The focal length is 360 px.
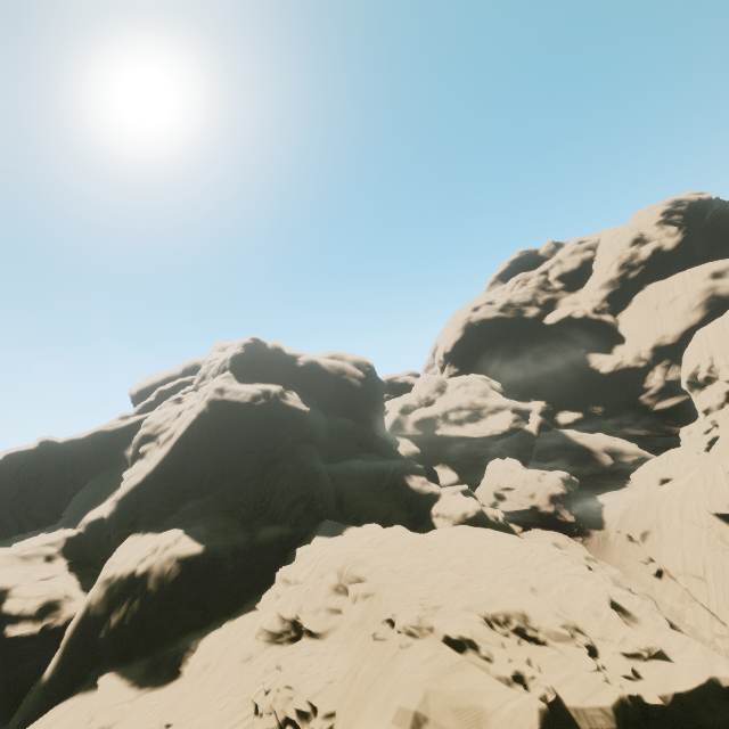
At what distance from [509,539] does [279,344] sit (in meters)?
50.0

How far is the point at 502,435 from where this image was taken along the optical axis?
77938mm

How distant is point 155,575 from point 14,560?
14.5m

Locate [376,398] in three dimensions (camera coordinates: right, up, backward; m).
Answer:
(2.32, -6.51, -70.62)

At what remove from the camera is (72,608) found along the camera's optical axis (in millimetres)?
31016

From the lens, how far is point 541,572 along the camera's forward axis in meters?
27.0

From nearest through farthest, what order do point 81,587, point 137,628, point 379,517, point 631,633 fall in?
point 631,633
point 137,628
point 81,587
point 379,517

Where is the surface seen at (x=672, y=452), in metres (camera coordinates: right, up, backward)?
(46.73, -13.39, -55.28)

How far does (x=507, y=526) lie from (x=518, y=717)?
3326cm

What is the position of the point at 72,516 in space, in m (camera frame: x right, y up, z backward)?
(-33.47, -17.42, -41.75)

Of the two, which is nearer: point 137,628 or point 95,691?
point 95,691

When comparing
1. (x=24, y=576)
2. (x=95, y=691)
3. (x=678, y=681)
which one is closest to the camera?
(x=678, y=681)

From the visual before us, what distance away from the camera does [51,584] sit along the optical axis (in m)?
31.2

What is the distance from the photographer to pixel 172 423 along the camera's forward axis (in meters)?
48.9

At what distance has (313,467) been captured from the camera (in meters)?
45.6

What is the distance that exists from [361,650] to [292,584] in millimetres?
9708

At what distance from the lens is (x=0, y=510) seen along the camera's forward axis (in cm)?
4784

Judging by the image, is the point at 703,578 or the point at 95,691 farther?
the point at 703,578

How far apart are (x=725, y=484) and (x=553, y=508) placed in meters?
21.3

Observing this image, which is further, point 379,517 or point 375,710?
point 379,517

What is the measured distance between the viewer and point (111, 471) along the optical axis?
159 feet

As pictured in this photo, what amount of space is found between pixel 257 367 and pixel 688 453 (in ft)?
220

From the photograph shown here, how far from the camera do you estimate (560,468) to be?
7631cm
